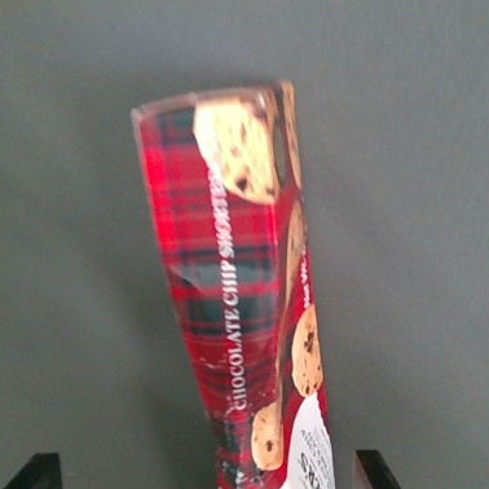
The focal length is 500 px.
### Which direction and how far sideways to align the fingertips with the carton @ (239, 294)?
Right 1.2 cm.

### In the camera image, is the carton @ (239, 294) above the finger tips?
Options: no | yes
yes

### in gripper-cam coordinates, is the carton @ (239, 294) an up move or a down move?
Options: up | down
up

